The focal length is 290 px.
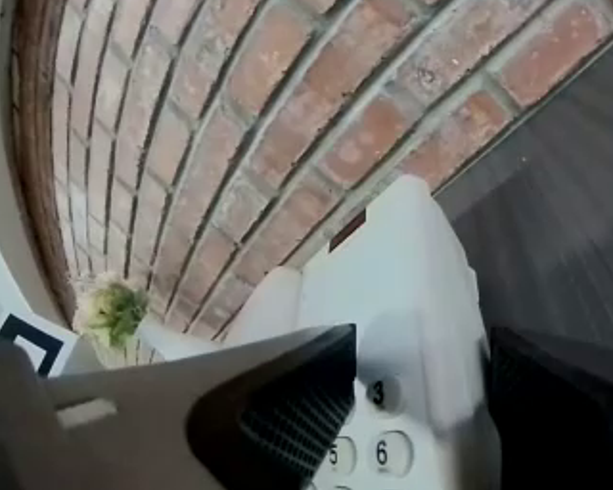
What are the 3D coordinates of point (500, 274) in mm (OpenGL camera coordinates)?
(98, -19, -128)

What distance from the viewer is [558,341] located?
5.9cm

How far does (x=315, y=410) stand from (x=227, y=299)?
0.478 meters

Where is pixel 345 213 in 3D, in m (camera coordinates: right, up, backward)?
(0.042, 0.034, -0.318)

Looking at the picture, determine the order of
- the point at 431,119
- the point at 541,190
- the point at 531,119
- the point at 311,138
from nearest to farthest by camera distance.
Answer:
the point at 541,190, the point at 531,119, the point at 431,119, the point at 311,138

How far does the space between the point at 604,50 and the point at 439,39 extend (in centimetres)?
13.6

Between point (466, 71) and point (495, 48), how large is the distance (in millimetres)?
30

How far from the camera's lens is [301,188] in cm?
31.9

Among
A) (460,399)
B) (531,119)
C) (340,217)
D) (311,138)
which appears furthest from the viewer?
(340,217)

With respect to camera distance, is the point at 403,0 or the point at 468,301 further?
the point at 403,0

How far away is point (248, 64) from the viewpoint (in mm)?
252

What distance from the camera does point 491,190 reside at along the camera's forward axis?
17.0cm

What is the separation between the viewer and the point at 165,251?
520mm

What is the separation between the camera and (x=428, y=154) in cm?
23.7

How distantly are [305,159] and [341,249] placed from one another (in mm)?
174

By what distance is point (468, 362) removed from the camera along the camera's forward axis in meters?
0.085

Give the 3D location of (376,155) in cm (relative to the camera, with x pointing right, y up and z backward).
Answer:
(6.2, 8.4, -25.9)

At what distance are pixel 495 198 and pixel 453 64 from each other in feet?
0.382

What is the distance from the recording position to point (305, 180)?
0.311 meters

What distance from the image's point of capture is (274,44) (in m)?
0.229

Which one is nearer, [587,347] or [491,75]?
[587,347]

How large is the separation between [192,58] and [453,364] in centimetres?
33.7

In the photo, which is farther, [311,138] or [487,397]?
[311,138]
